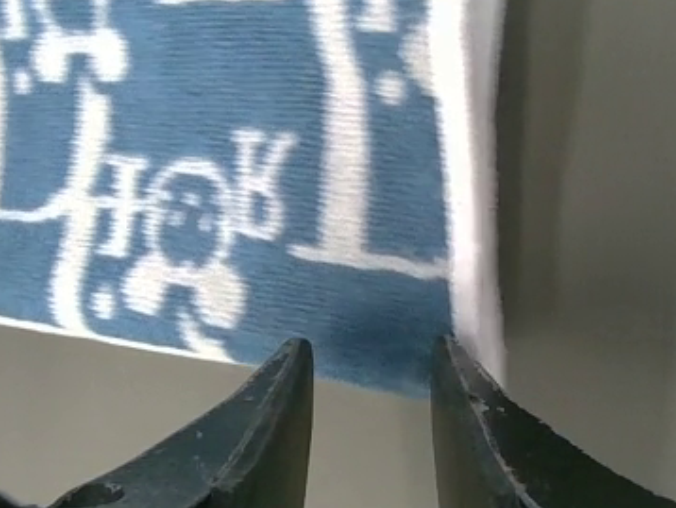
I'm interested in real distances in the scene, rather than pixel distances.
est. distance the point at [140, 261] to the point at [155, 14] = 5.7 cm
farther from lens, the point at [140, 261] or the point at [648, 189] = The point at [140, 261]
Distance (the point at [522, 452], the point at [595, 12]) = 9.2 cm
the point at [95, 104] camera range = 18.7 cm
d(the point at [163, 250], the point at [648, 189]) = 10.8 cm
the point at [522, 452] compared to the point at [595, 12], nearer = The point at [522, 452]
